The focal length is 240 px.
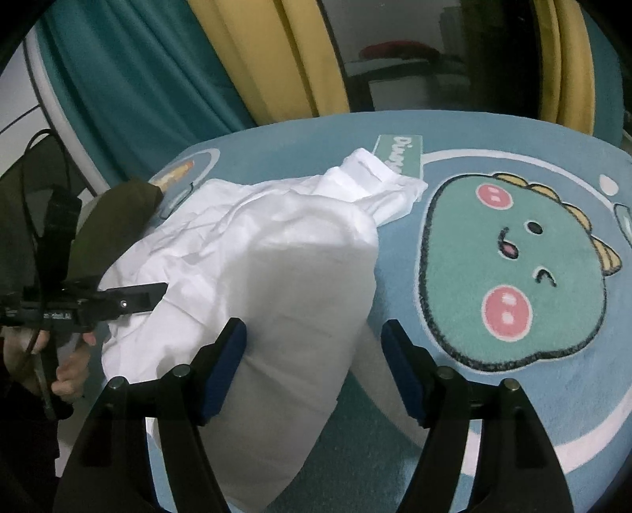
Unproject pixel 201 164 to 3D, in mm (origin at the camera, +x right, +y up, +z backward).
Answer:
(-232, 201, -428)

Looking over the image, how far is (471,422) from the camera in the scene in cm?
8.1

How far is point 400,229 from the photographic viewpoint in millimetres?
174

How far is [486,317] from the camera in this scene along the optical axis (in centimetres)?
11.1

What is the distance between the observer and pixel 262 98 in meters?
0.440

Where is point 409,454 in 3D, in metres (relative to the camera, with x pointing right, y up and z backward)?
(0.045, -0.092, -0.082)

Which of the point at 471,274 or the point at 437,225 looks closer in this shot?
the point at 471,274

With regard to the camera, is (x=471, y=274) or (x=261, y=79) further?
(x=261, y=79)

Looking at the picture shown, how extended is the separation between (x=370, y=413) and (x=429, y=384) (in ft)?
0.169

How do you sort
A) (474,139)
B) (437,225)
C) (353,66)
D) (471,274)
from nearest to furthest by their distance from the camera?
1. (471,274)
2. (437,225)
3. (474,139)
4. (353,66)

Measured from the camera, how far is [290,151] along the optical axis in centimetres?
33.0

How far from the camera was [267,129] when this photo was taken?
44.5cm

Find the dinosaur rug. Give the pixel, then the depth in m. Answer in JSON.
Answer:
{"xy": [514, 253], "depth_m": 0.127}

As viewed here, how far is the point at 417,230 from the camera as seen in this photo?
0.552 feet

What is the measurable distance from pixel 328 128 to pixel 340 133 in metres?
0.039

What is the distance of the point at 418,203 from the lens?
0.186m

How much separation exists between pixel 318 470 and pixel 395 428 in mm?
45

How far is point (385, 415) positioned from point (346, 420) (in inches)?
0.78
